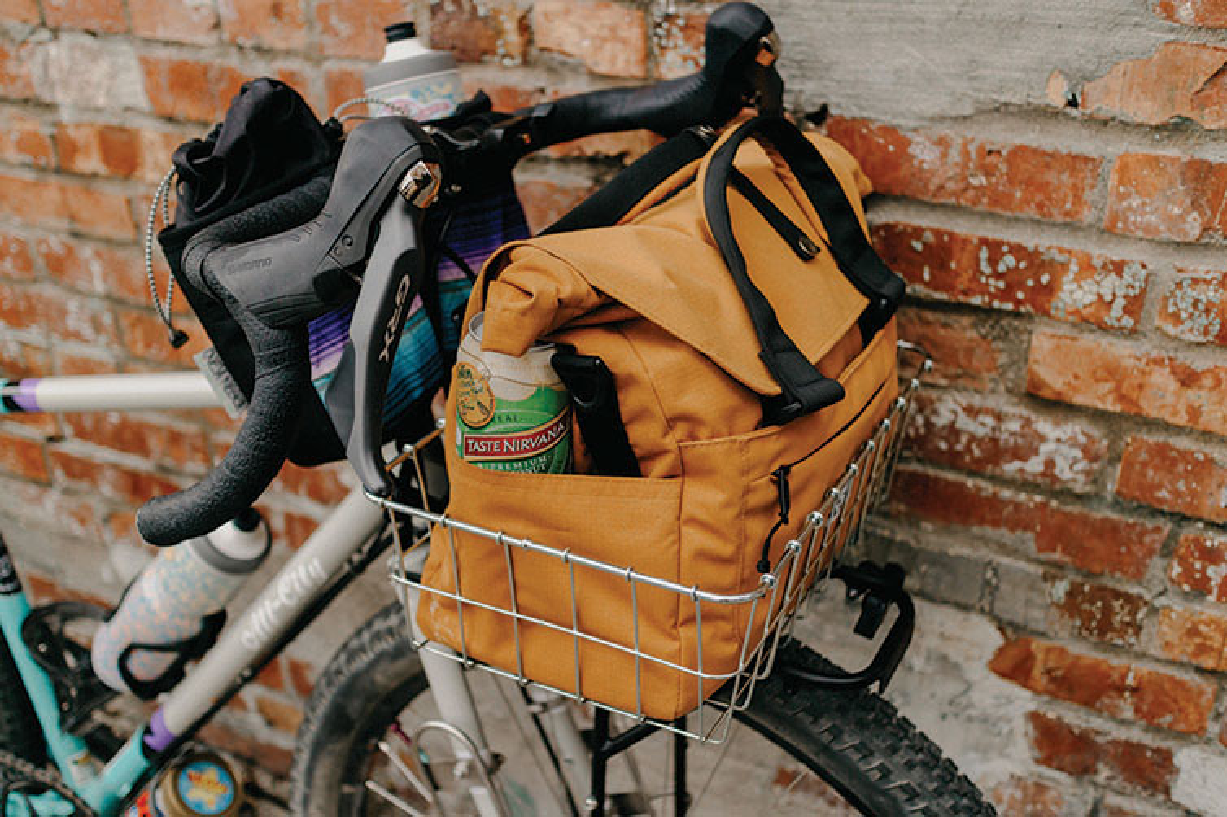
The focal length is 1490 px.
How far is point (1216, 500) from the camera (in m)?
1.026
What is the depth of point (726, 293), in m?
0.813
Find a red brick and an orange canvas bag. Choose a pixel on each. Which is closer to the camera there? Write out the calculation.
Red brick: pixel (970, 170), depth: about 102.6 cm
Orange canvas bag: pixel (695, 401), depth: about 78.1 cm
Depths: 78.1 < 102.6
Answer: orange canvas bag
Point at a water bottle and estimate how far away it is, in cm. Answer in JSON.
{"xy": [178, 604], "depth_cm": 109.9}
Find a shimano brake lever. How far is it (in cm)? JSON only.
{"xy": [381, 324], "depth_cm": 74.8}
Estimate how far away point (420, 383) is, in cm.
92.3
